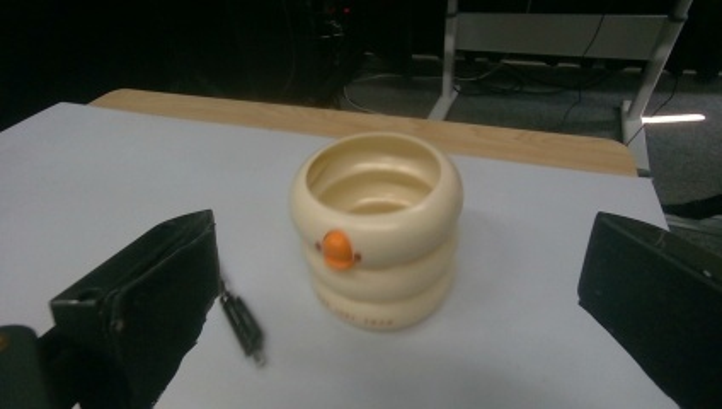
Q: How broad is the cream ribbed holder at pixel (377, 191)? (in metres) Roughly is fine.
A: 0.09
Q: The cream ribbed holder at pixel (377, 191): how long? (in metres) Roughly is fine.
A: 0.13
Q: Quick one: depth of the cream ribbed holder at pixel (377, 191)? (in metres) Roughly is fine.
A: 0.26
